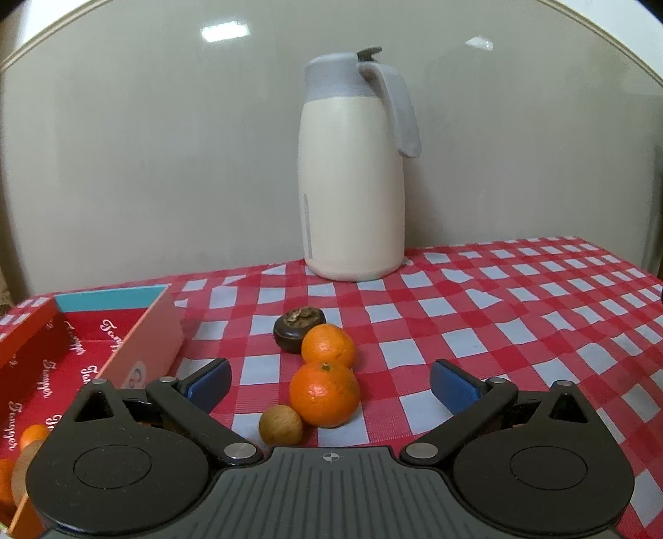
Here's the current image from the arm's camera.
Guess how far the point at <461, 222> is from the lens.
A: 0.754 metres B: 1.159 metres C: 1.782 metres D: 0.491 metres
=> D
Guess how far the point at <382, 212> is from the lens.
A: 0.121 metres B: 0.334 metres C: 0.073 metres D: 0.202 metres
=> B
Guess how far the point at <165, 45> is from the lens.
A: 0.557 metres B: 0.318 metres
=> B
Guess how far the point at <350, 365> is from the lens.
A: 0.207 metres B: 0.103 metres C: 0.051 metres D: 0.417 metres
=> A
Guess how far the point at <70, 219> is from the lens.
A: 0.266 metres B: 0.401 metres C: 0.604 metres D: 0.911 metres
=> B
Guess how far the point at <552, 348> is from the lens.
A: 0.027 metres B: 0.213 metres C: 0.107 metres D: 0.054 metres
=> B
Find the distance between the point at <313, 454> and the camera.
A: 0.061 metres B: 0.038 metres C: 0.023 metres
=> A
